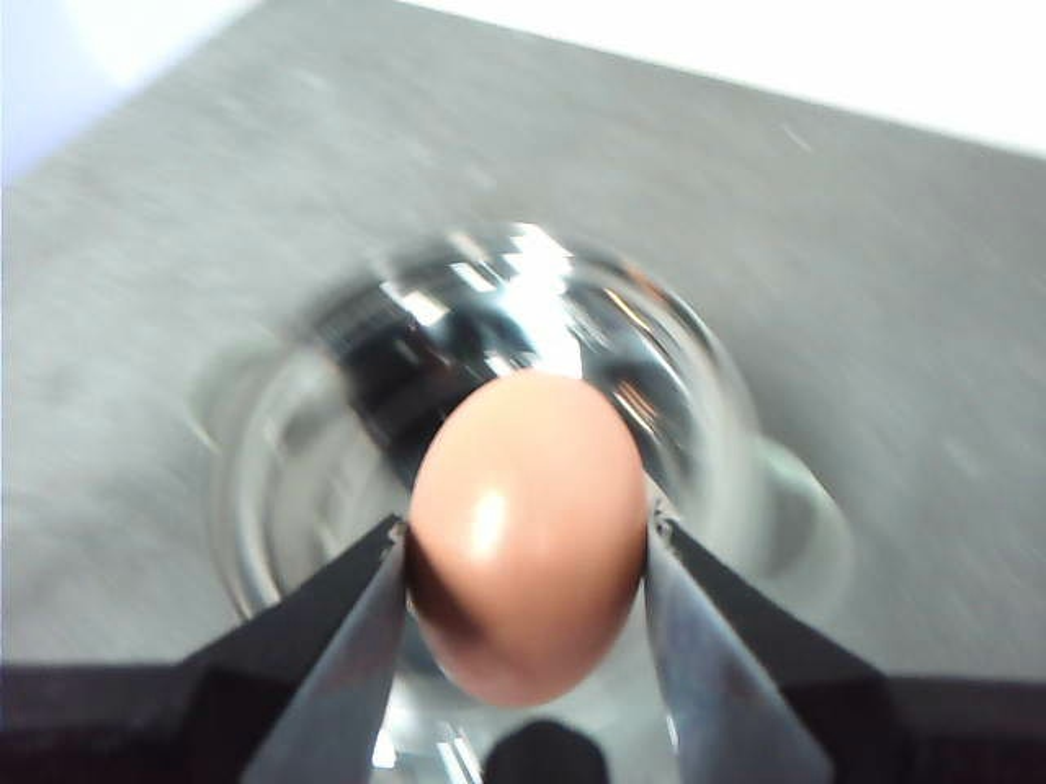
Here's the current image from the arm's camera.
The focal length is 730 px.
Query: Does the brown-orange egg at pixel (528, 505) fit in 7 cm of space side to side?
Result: yes
